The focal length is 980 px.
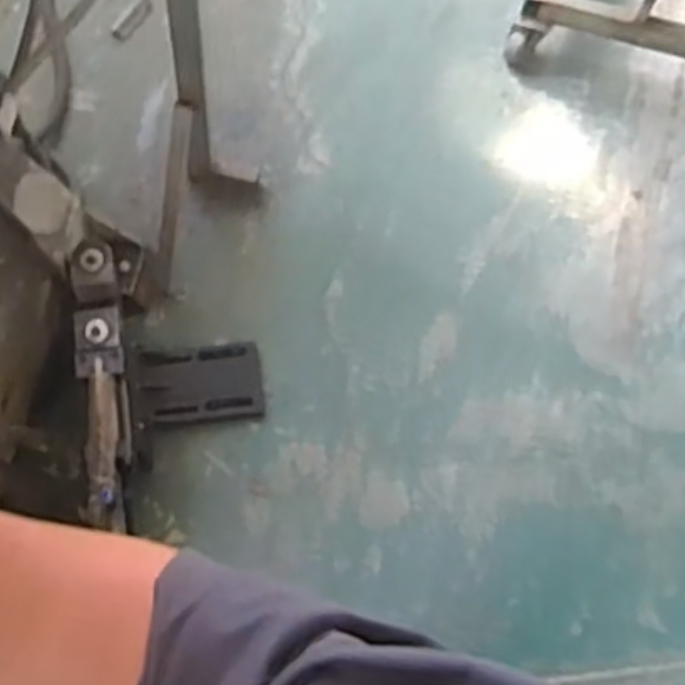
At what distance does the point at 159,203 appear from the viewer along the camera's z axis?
1.701 m

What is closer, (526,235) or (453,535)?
(453,535)

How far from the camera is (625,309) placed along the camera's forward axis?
173.2 centimetres

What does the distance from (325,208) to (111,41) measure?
0.577 metres

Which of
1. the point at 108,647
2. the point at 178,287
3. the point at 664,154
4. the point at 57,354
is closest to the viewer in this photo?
the point at 108,647

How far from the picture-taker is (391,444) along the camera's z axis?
1.605m

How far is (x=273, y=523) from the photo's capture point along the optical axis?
1.553m

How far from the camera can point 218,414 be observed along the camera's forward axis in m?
1.599

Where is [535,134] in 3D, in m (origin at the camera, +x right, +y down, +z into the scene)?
(0.341, -0.375, 1.858)

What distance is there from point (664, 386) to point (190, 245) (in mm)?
815

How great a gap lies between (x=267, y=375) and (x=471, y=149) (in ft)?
1.899

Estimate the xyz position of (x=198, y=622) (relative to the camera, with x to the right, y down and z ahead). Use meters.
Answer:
(-0.060, 0.117, 0.400)

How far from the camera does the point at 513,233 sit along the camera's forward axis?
5.773 ft

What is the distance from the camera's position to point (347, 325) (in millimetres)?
1681

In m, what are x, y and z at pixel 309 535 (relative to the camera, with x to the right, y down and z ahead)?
(-0.055, 0.307, 1.548)

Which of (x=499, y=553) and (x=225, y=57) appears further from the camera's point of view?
(x=225, y=57)

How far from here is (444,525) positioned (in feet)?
5.088

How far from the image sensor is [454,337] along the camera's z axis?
5.522ft

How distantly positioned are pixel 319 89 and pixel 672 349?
0.776 m

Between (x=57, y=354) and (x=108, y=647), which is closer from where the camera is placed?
(x=108, y=647)

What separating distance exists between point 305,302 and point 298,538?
40.7 centimetres

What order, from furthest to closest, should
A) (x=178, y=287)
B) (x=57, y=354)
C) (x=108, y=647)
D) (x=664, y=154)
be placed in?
(x=664, y=154) > (x=178, y=287) > (x=57, y=354) > (x=108, y=647)

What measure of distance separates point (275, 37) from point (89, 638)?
5.521ft
